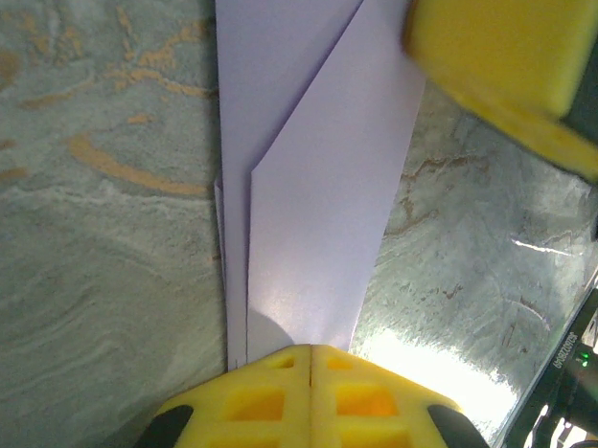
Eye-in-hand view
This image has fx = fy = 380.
**What distance separates the spot at (104, 378) from the shared paper plane near (307, 215)? Roughly is fine. Answer in a sentence.**
I get 5 centimetres.

**Checking: how far is the spot at (497, 16) from the spot at (556, 100)? Roughly is fine. Answer in a sentence.**
My estimate is 2 centimetres.

**Depth reading at the spot at (556, 100)? Roughly is fine. Tell me briefly.**
Roughly 7 centimetres from the viewpoint.

**How far from the camera would you say the spot at (497, 16) is? Roughly is fine. Tell me briefly.**
8 centimetres.

**Which object, the shared paper plane near (307, 215) or the spot at (508, 194), has more distance to the camera? Answer in a sentence.**
The spot at (508, 194) is further away.

**Taking 10 centimetres as the threshold, is the spot at (104, 378) beyond it from the camera? Write 1 for yes and 0 for no.**
0

**Work out how far the spot at (30, 34) is from the spot at (508, 194). Roughly is fine. Tell me briefly.**
approx 17 centimetres

**Could you estimate how far the spot at (30, 34) is from the camera? Roughly is fine. Answer in a sentence.**
That's 5 centimetres.

